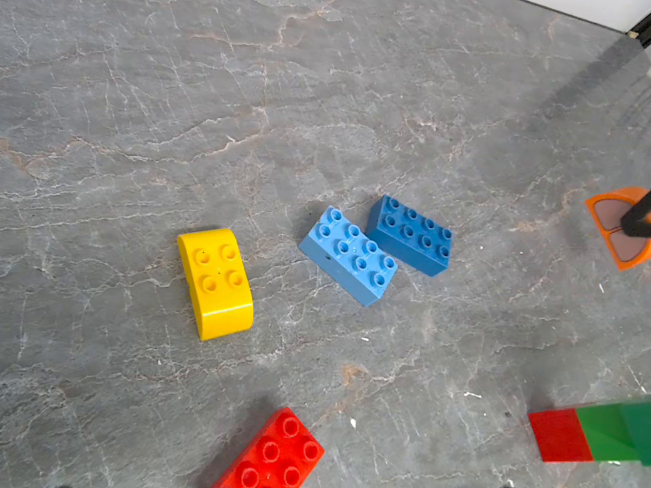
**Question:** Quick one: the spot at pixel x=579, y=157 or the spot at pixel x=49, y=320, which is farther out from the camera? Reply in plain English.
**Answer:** Seen from the camera, of the spot at pixel x=49, y=320 and the spot at pixel x=579, y=157 the further one is the spot at pixel x=579, y=157.

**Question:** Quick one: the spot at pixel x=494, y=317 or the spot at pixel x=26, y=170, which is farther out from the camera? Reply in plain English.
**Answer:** Seen from the camera, of the spot at pixel x=26, y=170 and the spot at pixel x=494, y=317 the further one is the spot at pixel x=494, y=317.

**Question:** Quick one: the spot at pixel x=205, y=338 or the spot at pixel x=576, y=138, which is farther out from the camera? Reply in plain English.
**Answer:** Seen from the camera, of the spot at pixel x=576, y=138 and the spot at pixel x=205, y=338 the further one is the spot at pixel x=576, y=138.

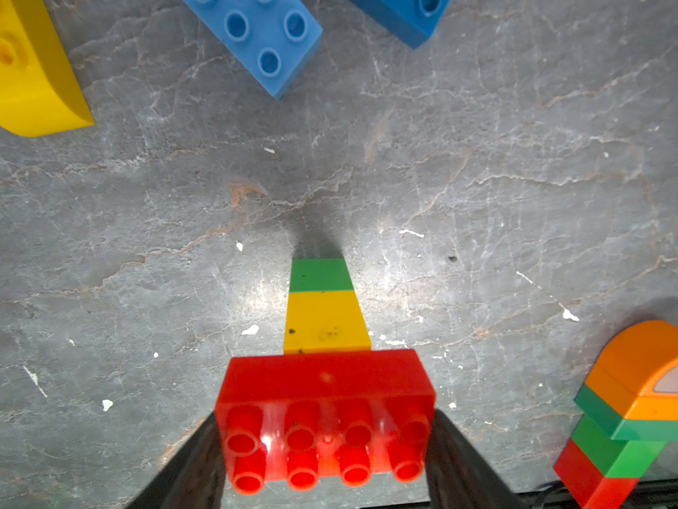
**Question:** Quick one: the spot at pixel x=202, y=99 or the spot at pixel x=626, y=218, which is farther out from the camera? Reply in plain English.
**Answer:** Seen from the camera, of the spot at pixel x=626, y=218 and the spot at pixel x=202, y=99 the further one is the spot at pixel x=626, y=218.

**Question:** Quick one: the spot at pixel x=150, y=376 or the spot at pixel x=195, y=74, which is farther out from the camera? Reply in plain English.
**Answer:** Seen from the camera, of the spot at pixel x=195, y=74 and the spot at pixel x=150, y=376 the further one is the spot at pixel x=150, y=376.

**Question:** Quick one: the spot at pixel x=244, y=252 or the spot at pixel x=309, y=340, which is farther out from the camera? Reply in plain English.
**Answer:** Seen from the camera, of the spot at pixel x=309, y=340 and the spot at pixel x=244, y=252 the further one is the spot at pixel x=244, y=252.

